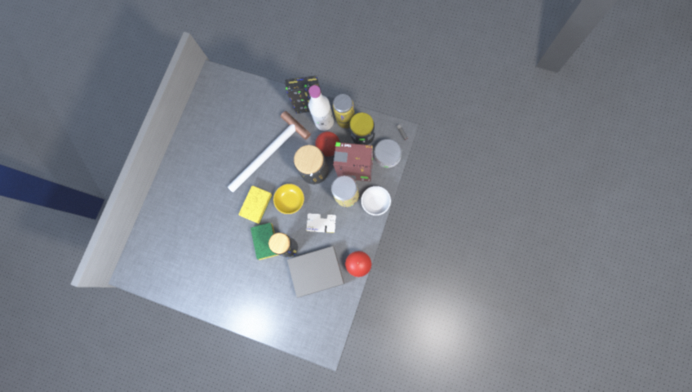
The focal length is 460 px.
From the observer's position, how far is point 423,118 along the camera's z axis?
2.420 m

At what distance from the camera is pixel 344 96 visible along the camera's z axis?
4.336 ft

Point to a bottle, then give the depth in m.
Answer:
[320, 109], 1.306 m

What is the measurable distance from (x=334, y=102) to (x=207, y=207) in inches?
20.29

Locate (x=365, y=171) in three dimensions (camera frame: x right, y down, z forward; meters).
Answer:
(0.057, -0.068, 1.299)

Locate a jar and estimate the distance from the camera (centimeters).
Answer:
(362,129), 133.4 centimeters

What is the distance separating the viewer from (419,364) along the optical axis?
2.173 metres

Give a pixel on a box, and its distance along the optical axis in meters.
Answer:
[353,161], 1.260 meters

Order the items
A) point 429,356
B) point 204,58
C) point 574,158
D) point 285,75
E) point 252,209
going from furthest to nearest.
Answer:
point 285,75
point 574,158
point 429,356
point 204,58
point 252,209

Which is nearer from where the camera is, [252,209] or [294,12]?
[252,209]

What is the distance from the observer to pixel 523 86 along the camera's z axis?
2.416 m

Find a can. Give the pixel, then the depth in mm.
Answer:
[388, 153], 1390 mm

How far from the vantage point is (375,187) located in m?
1.373

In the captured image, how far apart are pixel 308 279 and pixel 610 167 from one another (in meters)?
1.776

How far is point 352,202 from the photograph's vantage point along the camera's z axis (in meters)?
1.349

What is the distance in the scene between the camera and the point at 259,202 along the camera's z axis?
1391 millimetres

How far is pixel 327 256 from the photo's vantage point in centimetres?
133.9

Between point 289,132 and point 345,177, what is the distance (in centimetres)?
26.4

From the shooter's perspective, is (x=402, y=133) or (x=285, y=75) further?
(x=285, y=75)

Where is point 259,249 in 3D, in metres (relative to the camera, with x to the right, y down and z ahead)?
(-0.256, 0.159, 1.365)

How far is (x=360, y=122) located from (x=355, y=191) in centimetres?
20.5
